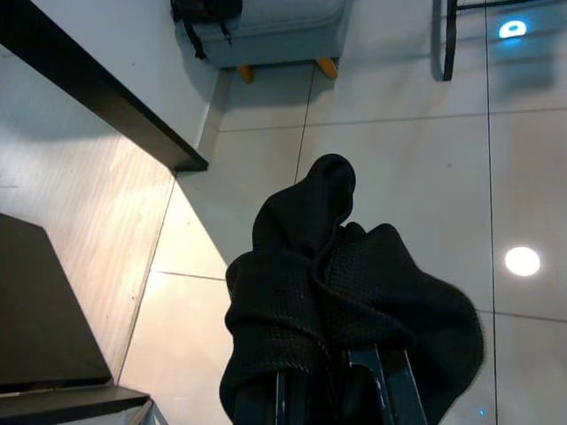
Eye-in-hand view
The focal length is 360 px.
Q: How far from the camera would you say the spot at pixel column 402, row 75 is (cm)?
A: 113.7 cm
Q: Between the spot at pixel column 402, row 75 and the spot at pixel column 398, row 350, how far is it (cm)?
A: 120.7 cm
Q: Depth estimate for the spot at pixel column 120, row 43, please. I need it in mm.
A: 909 mm
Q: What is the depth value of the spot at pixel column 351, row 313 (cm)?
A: 7.6 cm
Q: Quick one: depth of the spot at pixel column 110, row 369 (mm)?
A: 1108 mm
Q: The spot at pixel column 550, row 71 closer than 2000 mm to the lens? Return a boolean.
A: True
